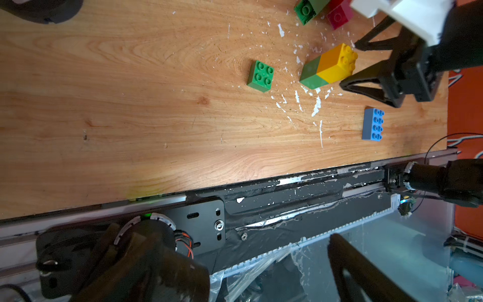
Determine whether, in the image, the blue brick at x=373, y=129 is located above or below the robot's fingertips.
Above
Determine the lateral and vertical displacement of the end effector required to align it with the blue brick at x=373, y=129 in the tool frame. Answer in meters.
Right: 0.268 meters and down: 0.042 meters
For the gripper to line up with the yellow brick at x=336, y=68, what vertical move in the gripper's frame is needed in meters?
Up: 0.072 meters
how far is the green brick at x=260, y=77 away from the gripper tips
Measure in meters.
Around 0.208 meters
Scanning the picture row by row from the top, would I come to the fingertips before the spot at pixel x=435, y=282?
Yes
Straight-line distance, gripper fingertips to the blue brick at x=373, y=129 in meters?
Around 0.381 meters
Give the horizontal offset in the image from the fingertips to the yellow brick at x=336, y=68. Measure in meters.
Right: 0.131 meters
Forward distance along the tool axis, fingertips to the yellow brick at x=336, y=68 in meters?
Around 0.200 meters
